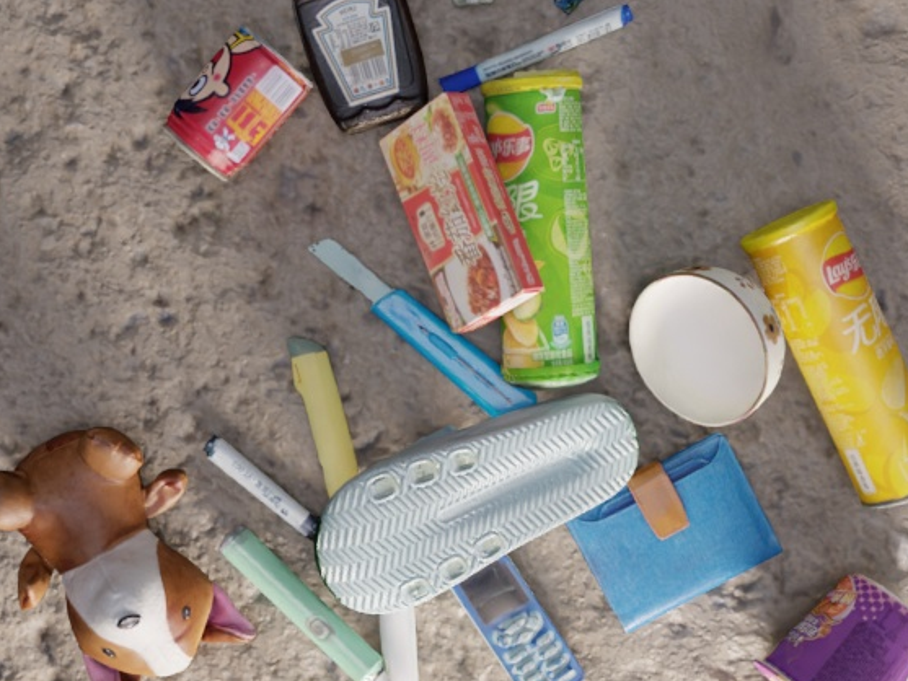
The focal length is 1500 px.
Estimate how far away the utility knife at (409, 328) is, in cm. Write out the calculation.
Edges: (316, 242), (517, 409)
Actual size across the view ≈ 19.0 cm
Apparent size = √((517 − 316)² + (409 − 242)²) = 261 px
Depth = focal length × actual size ÷ apparent size = 1500 × 19.0 ÷ 261 = 109.2 cm
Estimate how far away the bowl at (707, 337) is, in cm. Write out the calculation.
Edges: (707, 267), (707, 427)
Actual size across the view ≈ 11.3 cm
Apparent size = 427 − 267 = 160 px
Depth = focal length × actual size ÷ apparent size = 1500 × 11.3 ÷ 160 = 105.9 cm
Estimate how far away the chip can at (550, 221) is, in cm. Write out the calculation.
Edges: (531, 72), (550, 389)
Actual size across the view ≈ 22.4 cm
Apparent size = √((550 − 531)² + (389 − 72)²) = 318 px
Depth = focal length × actual size ÷ apparent size = 1500 × 22.4 ÷ 318 = 105.7 cm
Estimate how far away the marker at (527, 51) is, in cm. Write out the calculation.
Edges: (441, 90), (632, 11)
Actual size across the view ≈ 14.8 cm
Apparent size = √((632 − 441)² + (90 − 11)²) = 207 px
Depth = focal length × actual size ÷ apparent size = 1500 × 14.8 ÷ 207 = 107.2 cm
